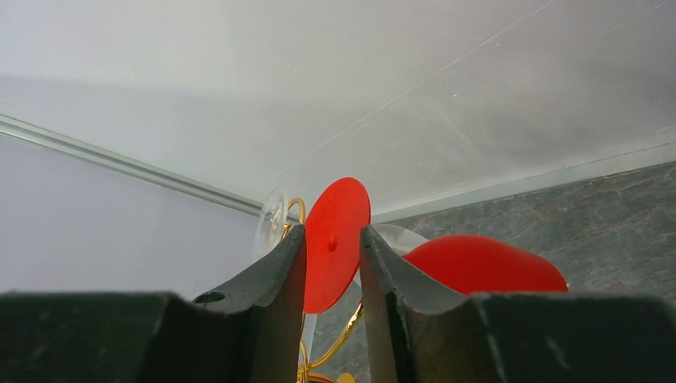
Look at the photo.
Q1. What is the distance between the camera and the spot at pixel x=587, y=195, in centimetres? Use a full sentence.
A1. The spot at pixel x=587, y=195 has a depth from the camera of 40.8 centimetres.

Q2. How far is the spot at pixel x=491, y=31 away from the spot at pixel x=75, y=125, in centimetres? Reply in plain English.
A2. Straight-line distance, the spot at pixel x=491, y=31 to the spot at pixel x=75, y=125: 68.0 centimetres.

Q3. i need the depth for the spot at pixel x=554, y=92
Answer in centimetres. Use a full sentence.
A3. Seen from the camera, the spot at pixel x=554, y=92 lies at a depth of 33.7 centimetres.

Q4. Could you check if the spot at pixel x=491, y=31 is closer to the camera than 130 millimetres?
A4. No

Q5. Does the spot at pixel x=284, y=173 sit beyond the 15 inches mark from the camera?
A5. Yes

